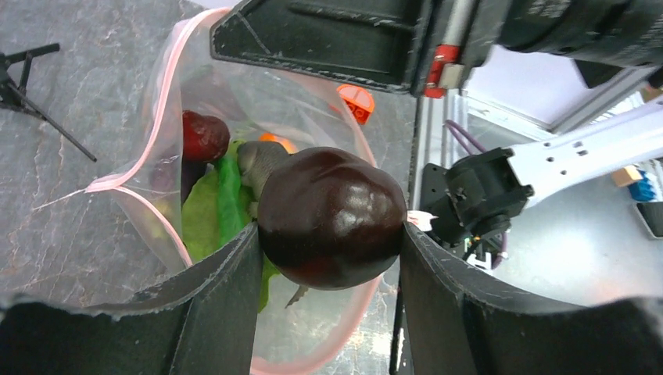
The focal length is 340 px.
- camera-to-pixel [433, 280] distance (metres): 0.090
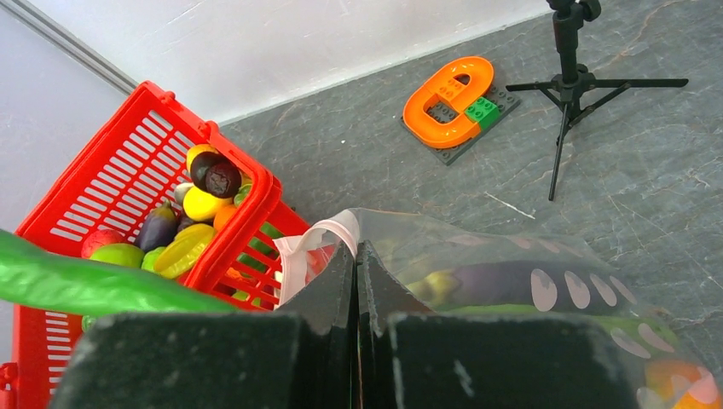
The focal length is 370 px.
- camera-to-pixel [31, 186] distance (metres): 0.688
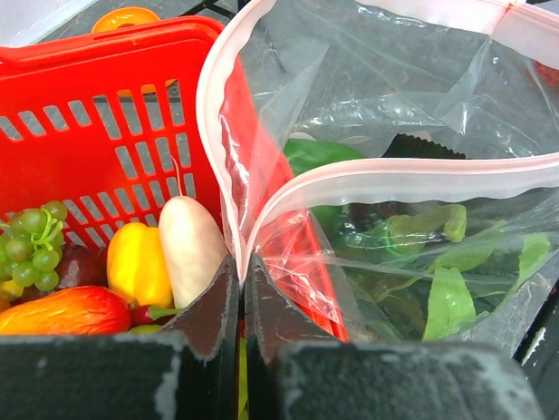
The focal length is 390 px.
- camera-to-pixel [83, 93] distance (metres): 0.231
